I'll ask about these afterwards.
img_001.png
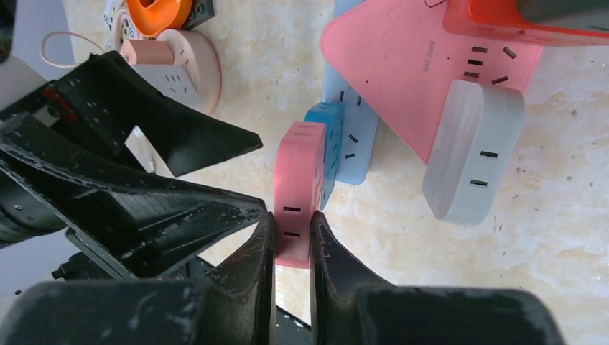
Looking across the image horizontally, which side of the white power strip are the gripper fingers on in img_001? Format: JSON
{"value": "left"}
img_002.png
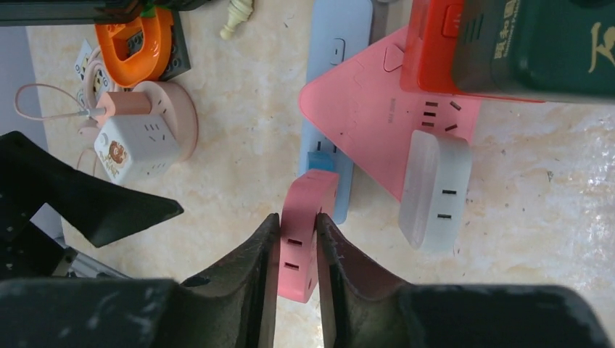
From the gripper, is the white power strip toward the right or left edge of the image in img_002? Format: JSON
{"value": "right"}
